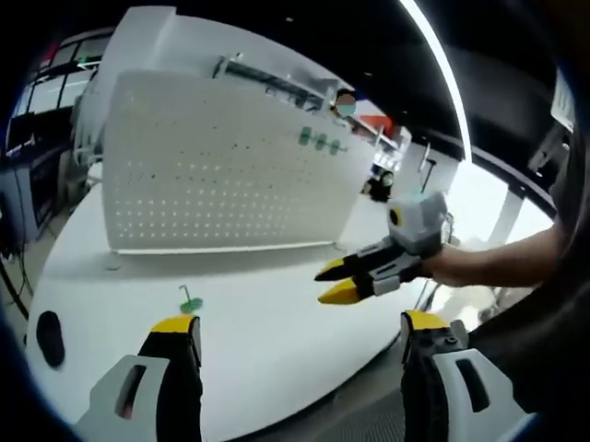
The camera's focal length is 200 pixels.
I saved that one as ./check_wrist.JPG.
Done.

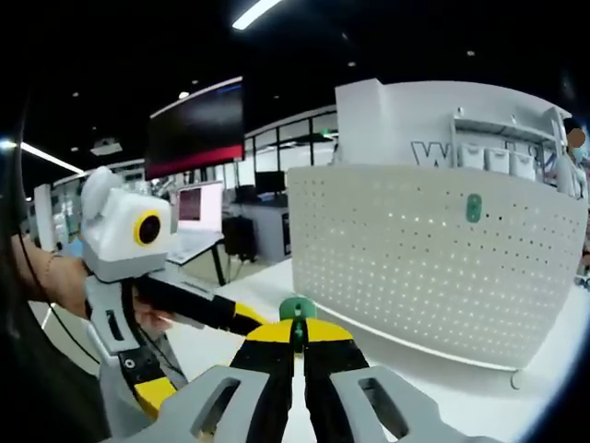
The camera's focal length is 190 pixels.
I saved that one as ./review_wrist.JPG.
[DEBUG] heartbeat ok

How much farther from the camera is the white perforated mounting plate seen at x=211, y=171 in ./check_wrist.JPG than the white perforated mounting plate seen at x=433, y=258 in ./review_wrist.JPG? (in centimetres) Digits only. 7.1
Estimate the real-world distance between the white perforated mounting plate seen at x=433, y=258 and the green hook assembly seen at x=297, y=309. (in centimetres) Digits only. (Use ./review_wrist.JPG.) 28.2
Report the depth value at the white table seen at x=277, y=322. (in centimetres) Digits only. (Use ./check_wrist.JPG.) 32.8
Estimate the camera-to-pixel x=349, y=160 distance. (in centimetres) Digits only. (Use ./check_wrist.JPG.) 54.3
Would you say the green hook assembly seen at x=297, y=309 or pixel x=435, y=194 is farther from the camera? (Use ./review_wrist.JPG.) pixel x=435, y=194
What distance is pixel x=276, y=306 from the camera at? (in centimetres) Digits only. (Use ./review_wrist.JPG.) 52.5
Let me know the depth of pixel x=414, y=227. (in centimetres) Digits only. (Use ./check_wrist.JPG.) 19.6
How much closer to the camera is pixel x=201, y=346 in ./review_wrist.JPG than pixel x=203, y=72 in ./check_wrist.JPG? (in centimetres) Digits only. 141.4
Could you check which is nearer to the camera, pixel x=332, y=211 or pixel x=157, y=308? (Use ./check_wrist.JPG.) pixel x=157, y=308
